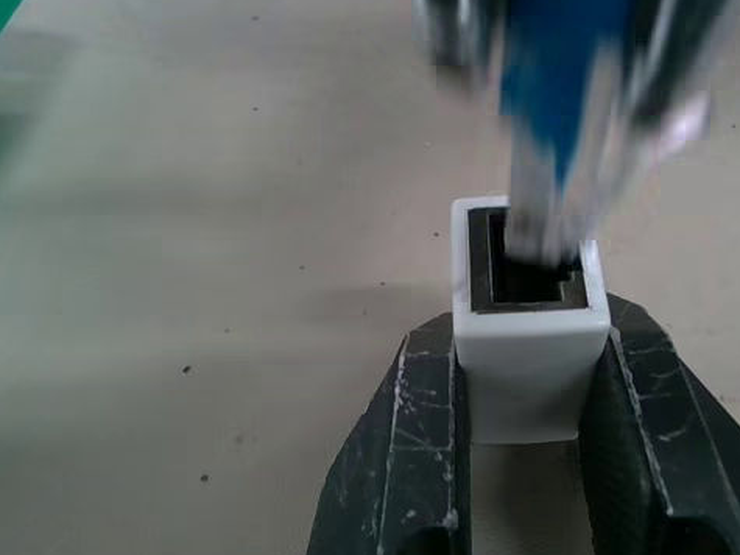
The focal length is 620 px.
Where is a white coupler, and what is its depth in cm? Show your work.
Position in the image: (530, 337)
Edges: (454, 321), (609, 318)
Size in the image = √((609 - 454)² + (321 - 318)²) = 155 px
Physical size ≈ 1.9 cm
Distance from the camera = focal length × physical size / size in the image = 620 × 1.9 / 155 = 7.6 cm
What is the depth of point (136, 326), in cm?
10.4
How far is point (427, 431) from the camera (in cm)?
6.7
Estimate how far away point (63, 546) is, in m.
0.086
